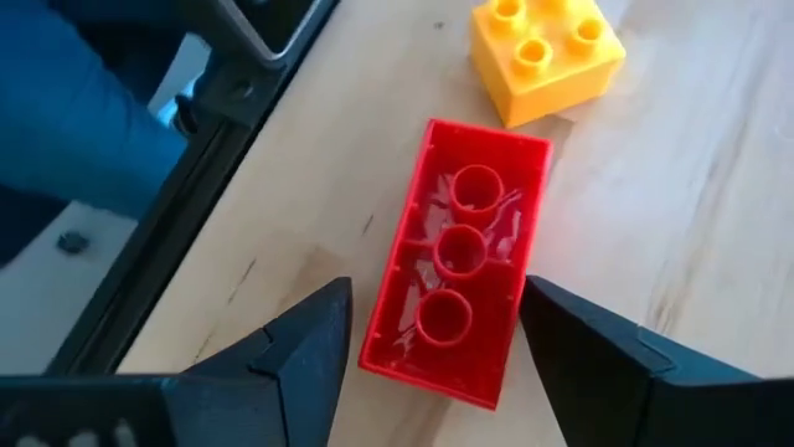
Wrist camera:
Give the depth of the flipped red block at 458,262 relative to the camera. Measure in centimetres. Digits only.
10.4
Across and up/down, how far is the flipped red block at 458,262 from where the TCP is pointing (centimetres)? Digits only. Positive means right and down.
[0.3, -1.0]
